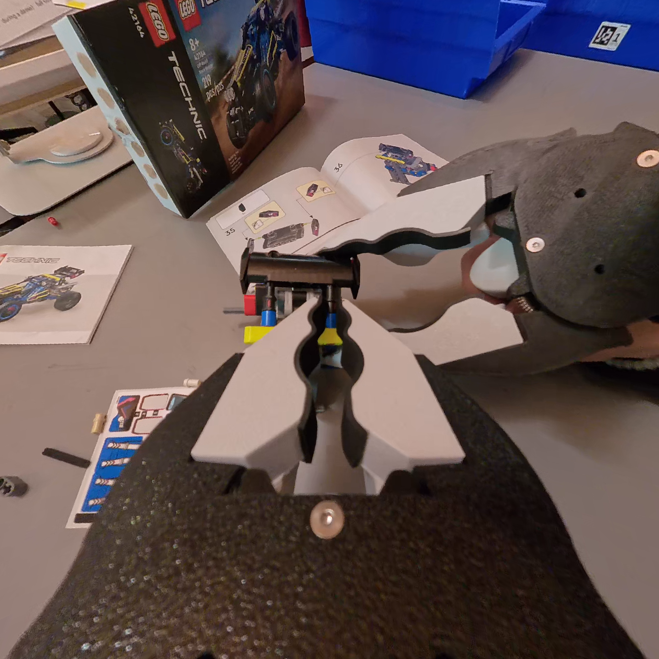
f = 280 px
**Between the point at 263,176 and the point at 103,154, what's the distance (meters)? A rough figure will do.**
0.21 m

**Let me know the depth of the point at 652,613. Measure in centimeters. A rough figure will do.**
13 cm

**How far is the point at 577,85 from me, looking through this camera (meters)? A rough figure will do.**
0.39 m

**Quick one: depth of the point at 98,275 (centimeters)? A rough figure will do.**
24 cm

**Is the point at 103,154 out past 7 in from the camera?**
yes

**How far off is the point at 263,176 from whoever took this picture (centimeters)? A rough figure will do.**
31 cm

